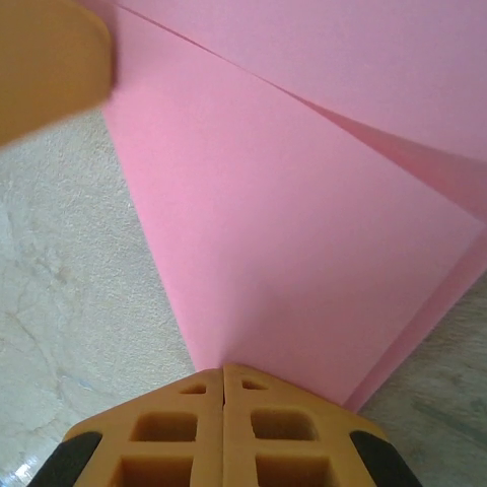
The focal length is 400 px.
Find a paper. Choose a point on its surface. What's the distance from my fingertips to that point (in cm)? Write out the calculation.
Where the fingertips would meet: pixel (227, 385), depth ~ 9.4 cm
Paper: pixel (308, 223), depth ~ 7.0 cm
Ahead = object depth - fingertip depth = 7.0 - 9.4 = -2.4 cm
Right of the fingertips ~ 1.4 cm
Down from the fingertips ~ -3.7 cm
Total distance = sqrt(ahead**2 + right**2 + down**2) = sqrt((-2.4)**2 + 1.4**2 + (-3.7)**2) = 4.6 cm
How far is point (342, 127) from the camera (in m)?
0.061
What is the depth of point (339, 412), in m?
0.070
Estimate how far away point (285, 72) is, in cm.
6.3
